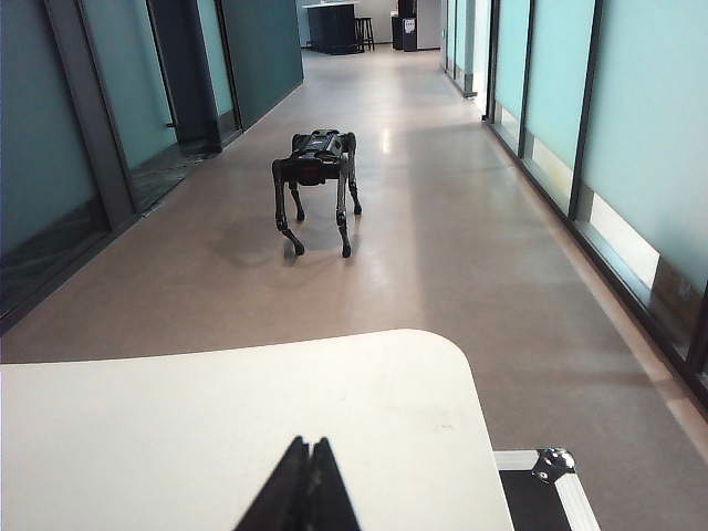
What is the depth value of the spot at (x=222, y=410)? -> I'd say 36 centimetres.
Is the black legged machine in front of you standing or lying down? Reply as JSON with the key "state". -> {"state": "standing"}
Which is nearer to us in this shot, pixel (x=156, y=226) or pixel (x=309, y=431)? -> Pixel (x=309, y=431) is in front.
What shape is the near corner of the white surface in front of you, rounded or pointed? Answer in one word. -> Rounded
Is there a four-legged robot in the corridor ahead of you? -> Yes, there is.
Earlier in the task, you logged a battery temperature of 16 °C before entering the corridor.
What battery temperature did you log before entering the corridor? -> I logged a battery temperature of 16 °C.
